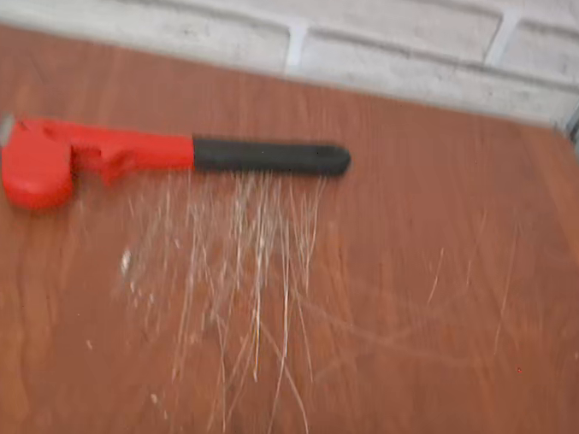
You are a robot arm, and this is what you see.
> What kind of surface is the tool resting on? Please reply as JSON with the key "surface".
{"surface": "reddish-brown wood-look surface"}
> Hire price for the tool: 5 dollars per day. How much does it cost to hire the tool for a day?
5 dollars
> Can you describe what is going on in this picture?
A wrench-like tool lies on its side near the top left of a flat surface. Below it there are many pale scratches or thin strands, and a pale brick-patterned wall runs along the top. The picture is a bit blurry.
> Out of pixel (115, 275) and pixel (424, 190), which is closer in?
pixel (115, 275)
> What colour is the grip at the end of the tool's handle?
The grip is black.
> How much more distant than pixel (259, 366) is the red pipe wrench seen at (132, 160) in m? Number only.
0.07
